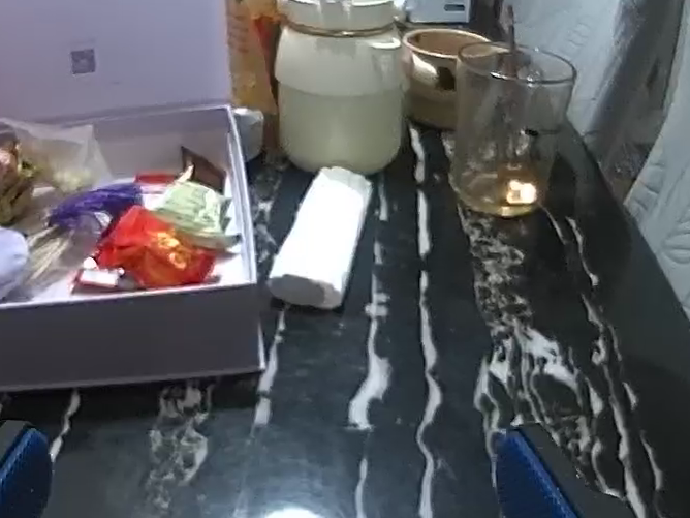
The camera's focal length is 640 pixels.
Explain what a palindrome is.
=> A palindrome is a word or phrase that reads the same forwards and backwards, such as "level".
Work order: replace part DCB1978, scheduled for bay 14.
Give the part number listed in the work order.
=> DCB1978
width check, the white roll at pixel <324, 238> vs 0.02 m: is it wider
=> Yes.
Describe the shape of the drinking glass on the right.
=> An open-topped cylinder
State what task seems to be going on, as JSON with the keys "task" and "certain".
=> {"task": "possibly picking up the white roll from the countertop", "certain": false}
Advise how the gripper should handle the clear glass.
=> Grip it gently and keep it upright, since it may break and seems to have a little liquid at the bottom.
